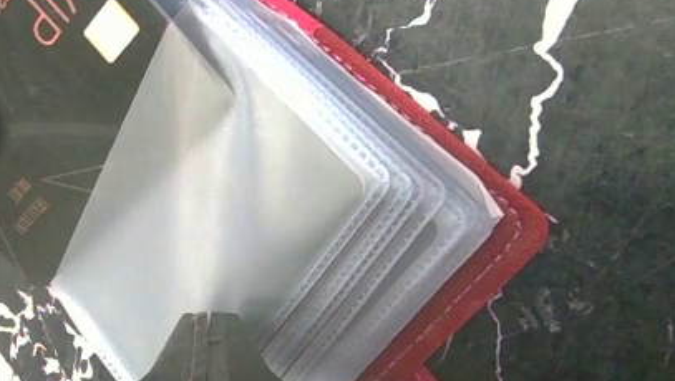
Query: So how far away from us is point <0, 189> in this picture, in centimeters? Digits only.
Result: 16.6
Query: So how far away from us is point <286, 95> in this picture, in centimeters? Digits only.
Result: 13.2
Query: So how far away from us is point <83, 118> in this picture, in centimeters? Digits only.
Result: 15.1
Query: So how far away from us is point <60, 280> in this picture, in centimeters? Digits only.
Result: 17.4
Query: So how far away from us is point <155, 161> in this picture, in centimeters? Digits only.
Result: 14.9
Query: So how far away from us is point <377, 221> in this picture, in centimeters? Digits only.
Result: 12.9
